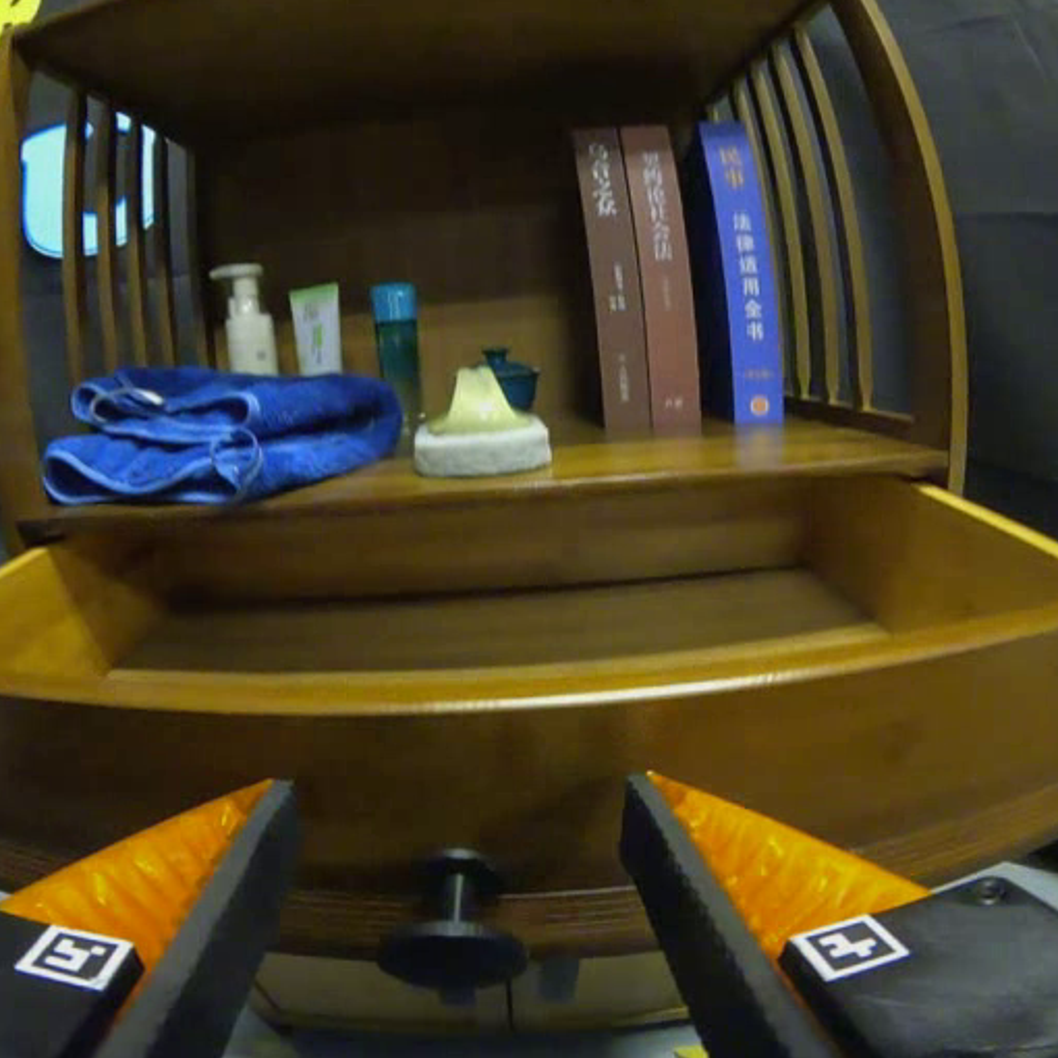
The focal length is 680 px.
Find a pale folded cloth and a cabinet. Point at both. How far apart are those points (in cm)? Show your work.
Pale folded cloth: pixel (482, 432), depth ≈ 35.1 cm
Cabinet: pixel (469, 264), depth ≈ 62.0 cm
Difference across the image ≈ 23.4 cm
Depth difference = 62.0 − 35.1 = 26.9 cm
Distance = √(difference across the image² + depth difference²) = √(23.4² + 26.9²) = 35.7 cm
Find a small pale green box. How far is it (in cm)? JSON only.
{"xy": [316, 328], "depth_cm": 55.6}
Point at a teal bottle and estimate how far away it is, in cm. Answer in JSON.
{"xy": [397, 347], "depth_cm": 55.8}
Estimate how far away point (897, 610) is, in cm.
32.3
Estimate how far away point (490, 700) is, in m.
0.134
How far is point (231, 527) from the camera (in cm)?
46.6
